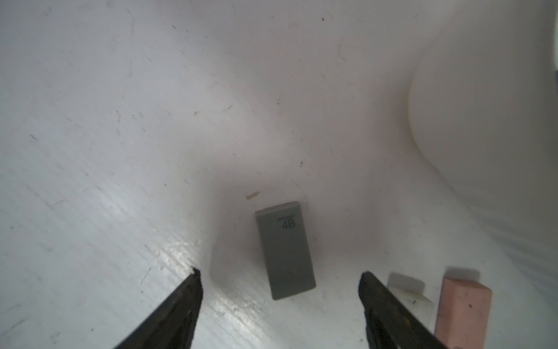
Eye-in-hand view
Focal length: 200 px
<question>If the gripper moved right, as seen from its wrist camera, would that carry it toward the pink eraser at (466, 298)?</question>
<answer>yes</answer>
<question>If I nudge the pink eraser at (466, 298) horizontally to decrease its separation from the gripper, does it move right or left?</question>
<answer>left</answer>
